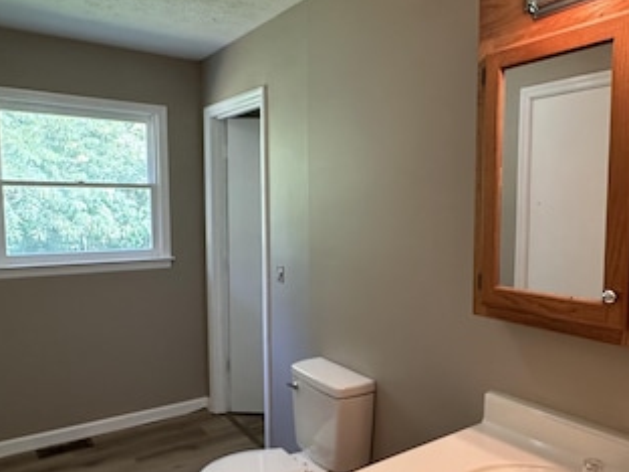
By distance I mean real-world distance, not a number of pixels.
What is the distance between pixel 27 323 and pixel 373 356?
7.06 ft

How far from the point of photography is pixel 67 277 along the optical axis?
328 centimetres

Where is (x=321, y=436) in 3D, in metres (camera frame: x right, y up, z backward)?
(0.03, -0.78, -2.10)

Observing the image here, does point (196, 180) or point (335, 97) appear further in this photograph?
point (196, 180)

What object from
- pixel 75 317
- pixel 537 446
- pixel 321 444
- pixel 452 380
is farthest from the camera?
pixel 75 317

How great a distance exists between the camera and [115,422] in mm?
3449

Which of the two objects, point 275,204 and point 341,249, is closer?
point 341,249

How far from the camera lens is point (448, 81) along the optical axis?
1662 mm

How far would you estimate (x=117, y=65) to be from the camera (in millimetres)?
3356

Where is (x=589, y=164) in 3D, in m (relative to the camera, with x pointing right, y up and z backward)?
(0.65, 0.17, -1.24)

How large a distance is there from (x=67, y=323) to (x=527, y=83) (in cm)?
290

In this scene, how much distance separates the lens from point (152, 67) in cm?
346

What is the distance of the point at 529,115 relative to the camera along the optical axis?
1.39 metres

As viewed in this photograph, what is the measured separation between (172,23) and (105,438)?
2416 millimetres

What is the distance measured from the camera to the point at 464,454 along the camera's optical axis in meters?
1.37

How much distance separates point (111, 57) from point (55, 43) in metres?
0.29

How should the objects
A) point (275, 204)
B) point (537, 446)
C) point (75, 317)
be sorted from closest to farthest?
1. point (537, 446)
2. point (275, 204)
3. point (75, 317)

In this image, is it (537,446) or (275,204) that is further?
(275,204)

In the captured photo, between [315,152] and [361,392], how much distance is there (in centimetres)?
103

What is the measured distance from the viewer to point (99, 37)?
3162mm

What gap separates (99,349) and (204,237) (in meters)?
0.93

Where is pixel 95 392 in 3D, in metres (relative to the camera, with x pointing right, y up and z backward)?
(-1.31, -0.95, -3.38)

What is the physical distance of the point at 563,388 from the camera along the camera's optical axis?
135cm
